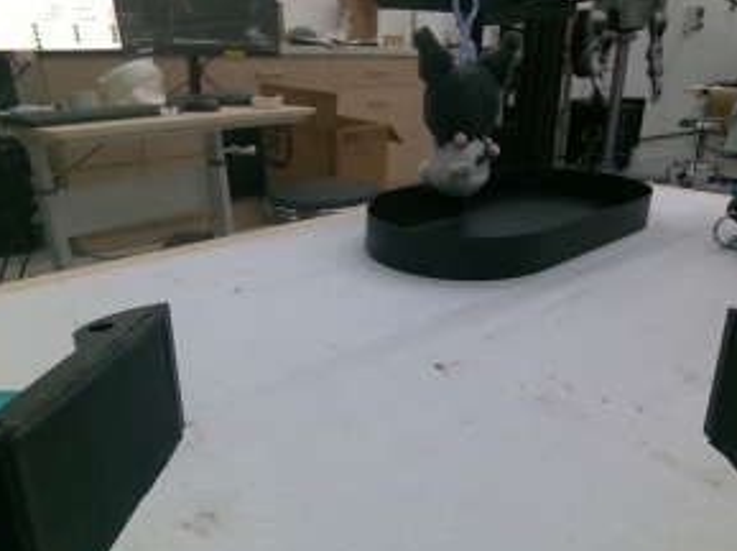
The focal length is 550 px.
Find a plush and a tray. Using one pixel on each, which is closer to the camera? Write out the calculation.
Plush: at (465, 82), depth ≈ 44.3 cm
Tray: at (427, 238), depth ≈ 36.3 cm
Comparison: 36.3 < 44.3
Closer: tray
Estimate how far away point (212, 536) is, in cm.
16.8
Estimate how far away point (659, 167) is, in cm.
380.1
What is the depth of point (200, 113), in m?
1.558
